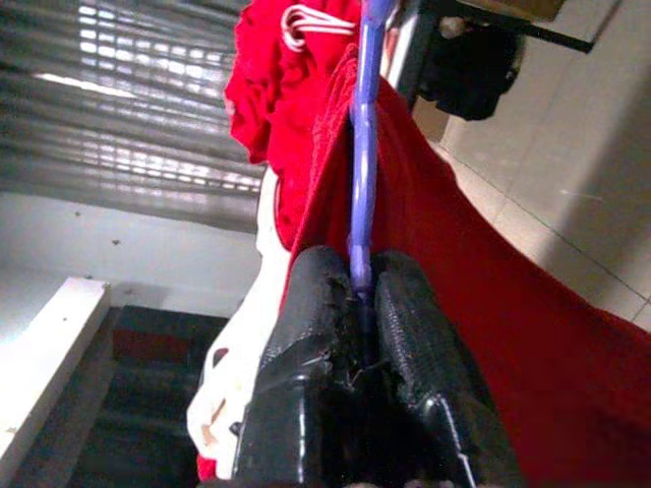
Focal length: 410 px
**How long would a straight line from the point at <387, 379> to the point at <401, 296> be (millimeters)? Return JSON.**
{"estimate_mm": 15}

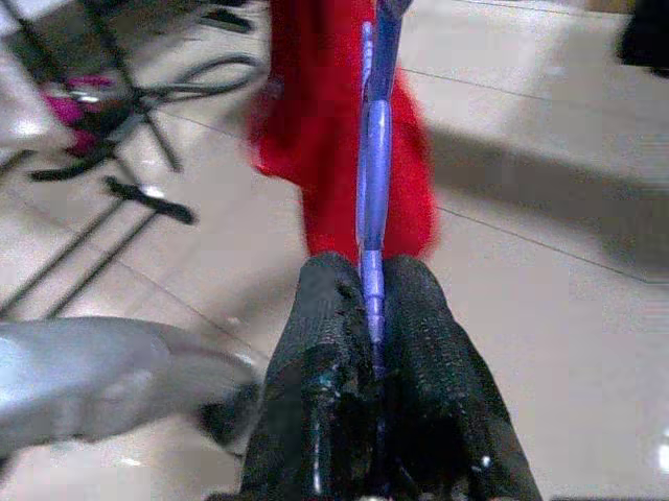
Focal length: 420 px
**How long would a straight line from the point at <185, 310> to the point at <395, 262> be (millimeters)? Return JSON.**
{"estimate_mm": 1030}

